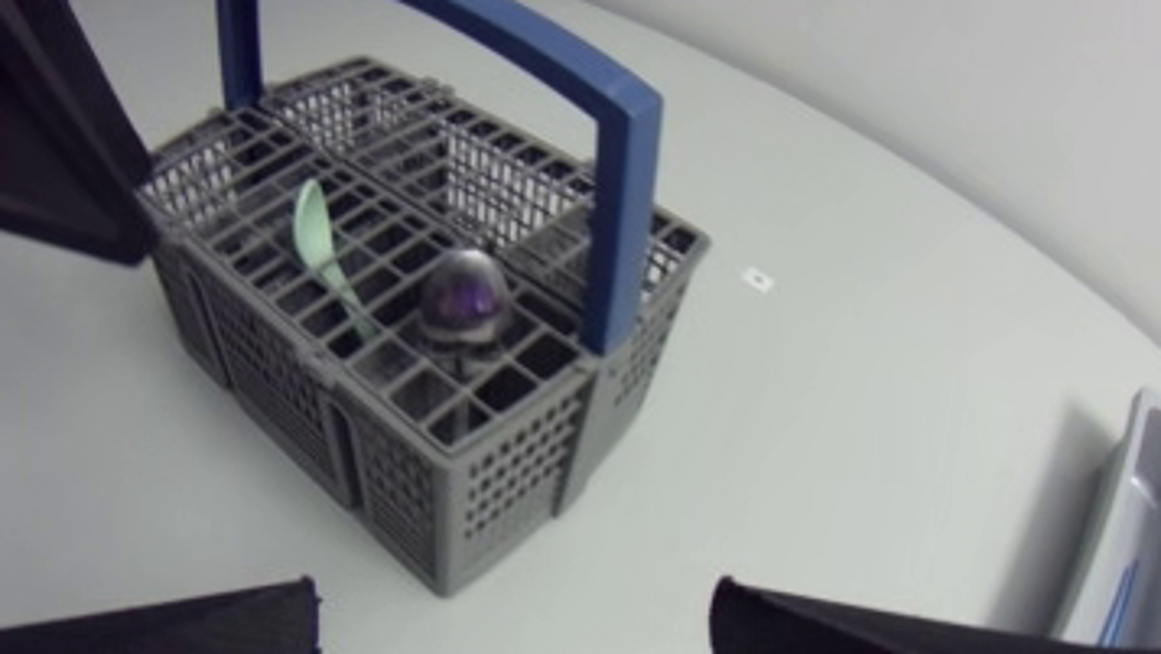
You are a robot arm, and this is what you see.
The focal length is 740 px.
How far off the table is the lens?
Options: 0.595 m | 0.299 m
0.299 m
